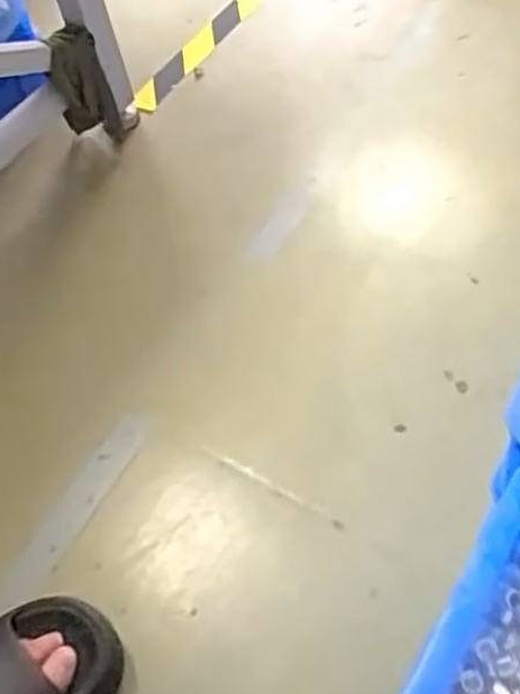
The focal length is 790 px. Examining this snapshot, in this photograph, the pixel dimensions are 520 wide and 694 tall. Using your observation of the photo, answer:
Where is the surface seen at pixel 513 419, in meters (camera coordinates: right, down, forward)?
(0.151, 0.042, 0.477)

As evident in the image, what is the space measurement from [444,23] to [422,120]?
22.3 cm

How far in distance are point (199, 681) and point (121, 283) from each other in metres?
0.456

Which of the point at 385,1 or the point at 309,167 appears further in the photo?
the point at 385,1

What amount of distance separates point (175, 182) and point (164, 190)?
0.019 meters

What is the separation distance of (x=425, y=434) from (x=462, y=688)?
37.9cm

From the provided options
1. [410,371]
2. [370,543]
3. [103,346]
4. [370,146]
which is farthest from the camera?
[370,146]

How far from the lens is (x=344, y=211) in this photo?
39.76 inches

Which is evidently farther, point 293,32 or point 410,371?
point 293,32

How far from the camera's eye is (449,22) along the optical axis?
46.11 inches

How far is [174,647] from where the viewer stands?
2.502 feet

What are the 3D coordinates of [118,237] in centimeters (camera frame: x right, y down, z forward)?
(-18.3, -14.5, 103.7)

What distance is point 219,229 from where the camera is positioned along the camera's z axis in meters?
1.018

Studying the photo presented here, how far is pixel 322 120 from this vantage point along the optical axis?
107.7 cm

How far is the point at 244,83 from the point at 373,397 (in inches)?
21.35

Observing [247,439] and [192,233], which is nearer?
[247,439]

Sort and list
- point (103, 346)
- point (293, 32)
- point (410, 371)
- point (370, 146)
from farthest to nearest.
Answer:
point (293, 32) → point (370, 146) → point (103, 346) → point (410, 371)

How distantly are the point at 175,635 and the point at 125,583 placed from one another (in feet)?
0.214

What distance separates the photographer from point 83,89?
3.167ft

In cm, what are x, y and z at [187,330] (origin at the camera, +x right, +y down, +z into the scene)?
(-8.4, -2.4, 95.3)

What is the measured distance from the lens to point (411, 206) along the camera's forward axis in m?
0.999

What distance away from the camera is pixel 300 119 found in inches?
42.45

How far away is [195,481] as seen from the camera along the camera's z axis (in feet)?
2.702
